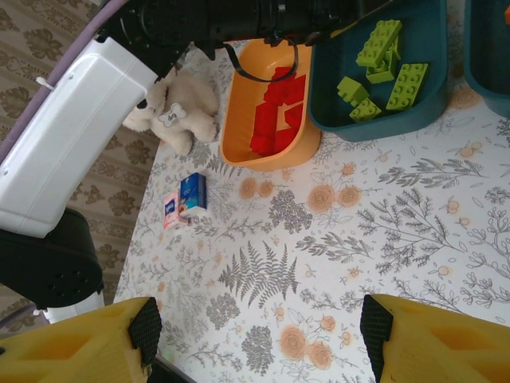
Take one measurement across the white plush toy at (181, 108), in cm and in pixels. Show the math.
Physical span ≈ 14.8 cm
Edge pixels: (162, 139), (200, 80)
Apparent span = √((200 − 162)² + (139 − 80)²) = 70 px
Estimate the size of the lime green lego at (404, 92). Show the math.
Physical span ≈ 6.2 cm
Edge pixels: (398, 109), (416, 64)
Apparent span = √((416 − 398)² + (109 − 64)²) = 48 px
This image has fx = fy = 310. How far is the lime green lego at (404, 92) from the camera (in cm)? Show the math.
Depth = focal length × physical span ÷ apparent span = 310 × 6.2 ÷ 48 = 40.0 cm
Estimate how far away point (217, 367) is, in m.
0.47
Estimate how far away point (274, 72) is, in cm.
56.9
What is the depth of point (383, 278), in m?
0.35
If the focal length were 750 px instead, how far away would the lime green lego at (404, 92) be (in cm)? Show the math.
Depth = focal length × physical span ÷ apparent span = 750 × 6.2 ÷ 48 = 96.9 cm
